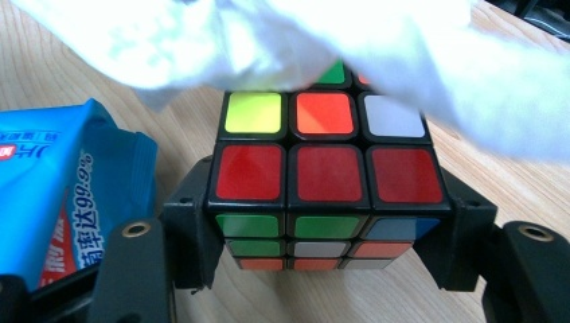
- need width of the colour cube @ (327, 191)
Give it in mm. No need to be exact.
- Looks like 59 mm.
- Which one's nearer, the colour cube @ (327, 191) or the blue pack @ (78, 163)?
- The colour cube is nearer.
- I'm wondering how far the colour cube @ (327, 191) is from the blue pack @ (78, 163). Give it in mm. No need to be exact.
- 77 mm
